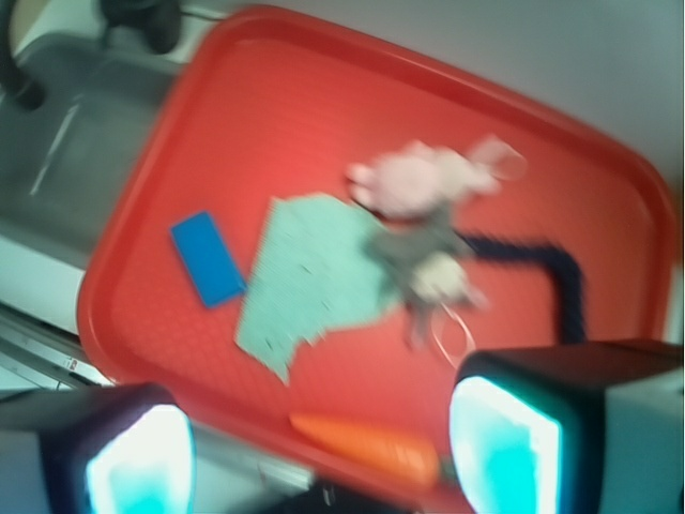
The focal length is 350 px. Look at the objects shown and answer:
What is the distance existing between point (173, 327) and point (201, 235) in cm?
6.5

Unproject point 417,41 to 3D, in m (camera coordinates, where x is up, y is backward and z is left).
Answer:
(0.176, -0.272, -0.074)

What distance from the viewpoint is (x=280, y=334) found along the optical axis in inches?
9.16

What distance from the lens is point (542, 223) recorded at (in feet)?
0.85

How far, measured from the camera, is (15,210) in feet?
0.81

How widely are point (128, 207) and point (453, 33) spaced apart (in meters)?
0.28

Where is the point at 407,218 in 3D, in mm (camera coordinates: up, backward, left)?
(30, -245, -57)

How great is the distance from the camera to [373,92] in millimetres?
266

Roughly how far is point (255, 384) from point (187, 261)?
0.09 m

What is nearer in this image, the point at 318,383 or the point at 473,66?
the point at 318,383

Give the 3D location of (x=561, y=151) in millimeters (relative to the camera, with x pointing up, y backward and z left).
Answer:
(88, -269, -187)

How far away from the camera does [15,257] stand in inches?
9.52

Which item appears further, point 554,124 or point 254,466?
point 554,124

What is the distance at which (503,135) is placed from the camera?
0.27 meters

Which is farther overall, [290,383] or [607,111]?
[607,111]

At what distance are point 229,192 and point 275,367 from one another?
0.411 feet

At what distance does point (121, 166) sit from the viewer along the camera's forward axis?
0.25 m

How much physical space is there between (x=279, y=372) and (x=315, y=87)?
208mm

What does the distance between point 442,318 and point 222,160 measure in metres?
0.19

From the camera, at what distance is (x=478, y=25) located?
0.28m

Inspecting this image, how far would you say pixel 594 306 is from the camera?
0.25 meters
